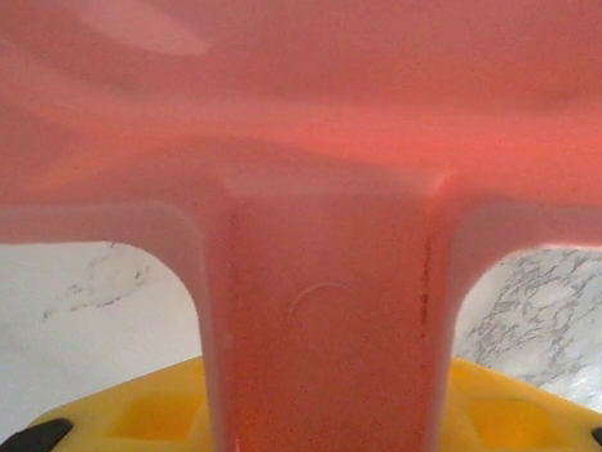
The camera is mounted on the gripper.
Query: Give the depth of the spot at pixel (x=336, y=3) relative to the camera.
Result: 7.8 centimetres
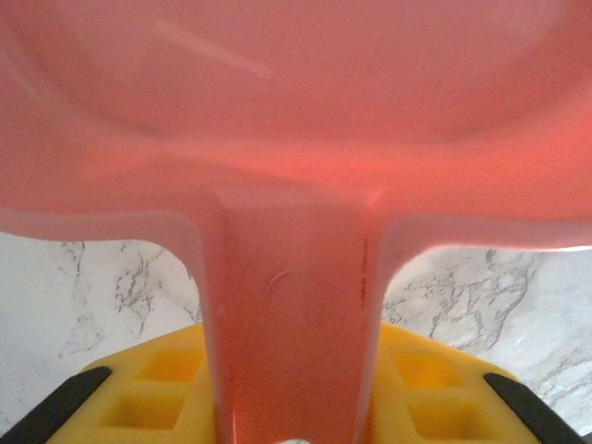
Query: Give the depth of the spot at pixel (x=178, y=15) relative to the camera.
Result: 7.3 centimetres
